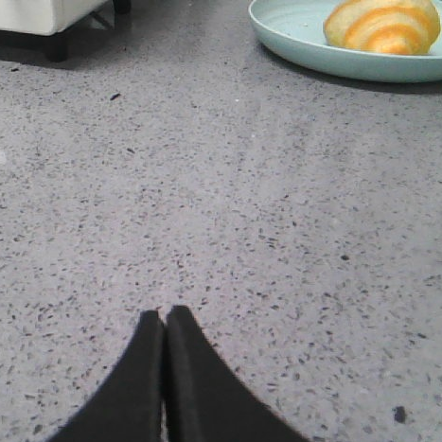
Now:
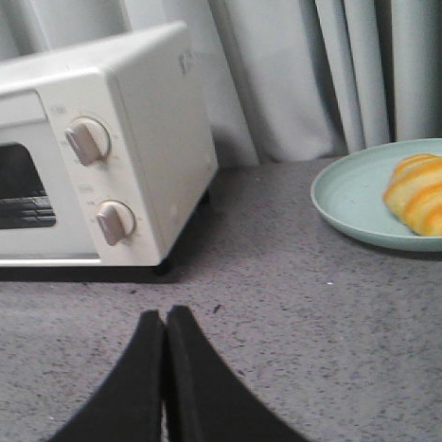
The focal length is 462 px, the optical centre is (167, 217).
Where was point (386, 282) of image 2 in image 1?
[311, 99]
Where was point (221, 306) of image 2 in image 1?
[120, 95]
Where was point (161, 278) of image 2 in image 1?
[54, 64]
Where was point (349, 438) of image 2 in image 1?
[243, 214]
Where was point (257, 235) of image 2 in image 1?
[179, 46]
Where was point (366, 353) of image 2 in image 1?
[278, 150]
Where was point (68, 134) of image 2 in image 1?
out of view
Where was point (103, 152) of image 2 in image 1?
out of view
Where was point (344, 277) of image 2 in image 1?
[267, 90]
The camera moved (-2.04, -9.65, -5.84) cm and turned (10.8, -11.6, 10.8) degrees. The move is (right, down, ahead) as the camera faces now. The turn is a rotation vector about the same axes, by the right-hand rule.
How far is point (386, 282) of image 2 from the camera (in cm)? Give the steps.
Match in image 1: (311, 99)
Lens distortion: small
Corrected for the turn = (311, 99) rotated by (-10.8, 11.6, -10.8) degrees = (396, 148)
Disparity in y = 148 - 282 = -134 px
Pixels from centre = 148 - 217 = -69 px
Depth = (focal length · move down - pixels from centre · move ahead) / disparity = (462 · (-9.65) - (-69) · (-5.84)) / (-134) = (-4458.3 - 402.96) / (-134) = -4861.26 / (-134) = 36.3 cm
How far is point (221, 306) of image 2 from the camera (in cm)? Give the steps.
Match in image 1: (120, 95)
Lens distortion: small
Corrected for the turn = (120, 95) rotated by (-10.8, 11.6, -10.8) degrees = (200, 187)
Disparity in y = 187 - 306 = -119 px
Pixels from centre = 187 - 217 = -30 px
Depth = (focal length · move down - pixels from centre · move ahead) / disparity = (462 · (-9.65) - (-30) · (-5.84)) / (-119) = (-4458.3 - 175.2) / (-119) = -4633.5 / (-119) = 38.9 cm
